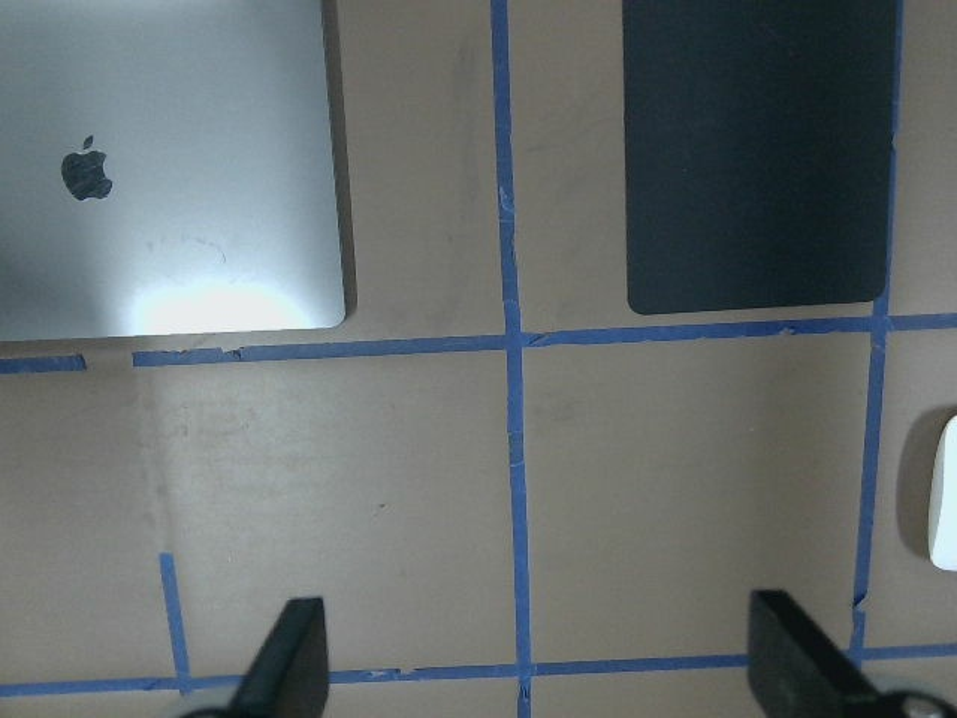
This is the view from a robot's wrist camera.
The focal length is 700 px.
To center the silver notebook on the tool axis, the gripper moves 20.4 cm to the left and 14.4 cm up.
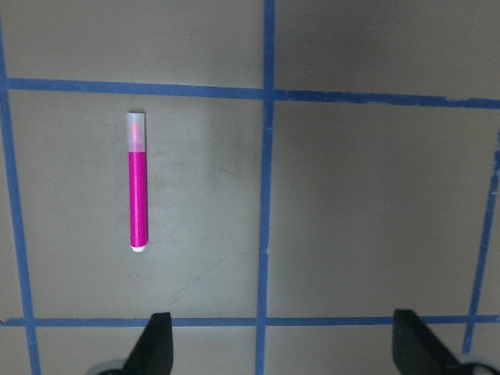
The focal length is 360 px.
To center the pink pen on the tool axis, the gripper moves 12.3 cm to the left and 4.5 cm up.
